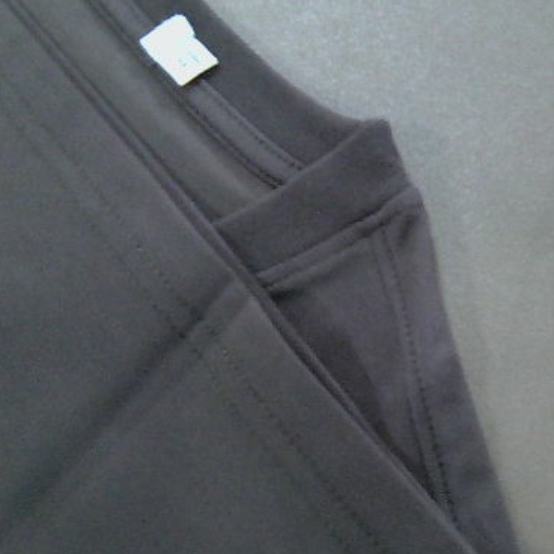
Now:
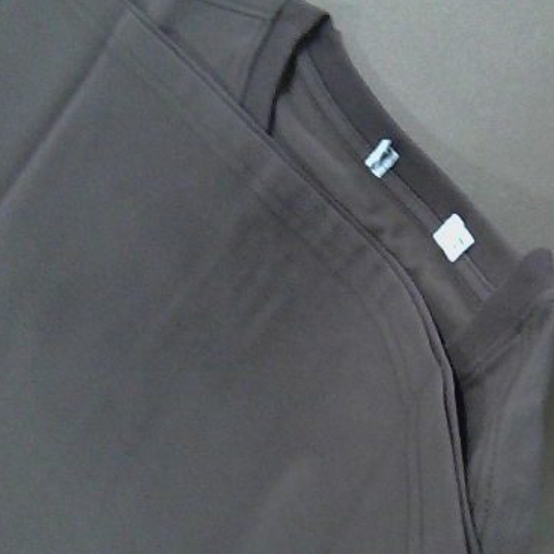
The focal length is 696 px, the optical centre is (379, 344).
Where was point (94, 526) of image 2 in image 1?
out of view
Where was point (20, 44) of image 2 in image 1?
out of view
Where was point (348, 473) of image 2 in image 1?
out of view
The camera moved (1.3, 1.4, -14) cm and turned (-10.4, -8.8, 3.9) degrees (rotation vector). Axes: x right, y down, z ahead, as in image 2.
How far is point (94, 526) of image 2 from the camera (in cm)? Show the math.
Same point in image 1: out of view, so can't triangulate
Depth ≈ 33.9 cm
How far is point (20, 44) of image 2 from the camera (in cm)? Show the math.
Same point in image 1: out of view, so can't triangulate
Depth ≈ 35.2 cm
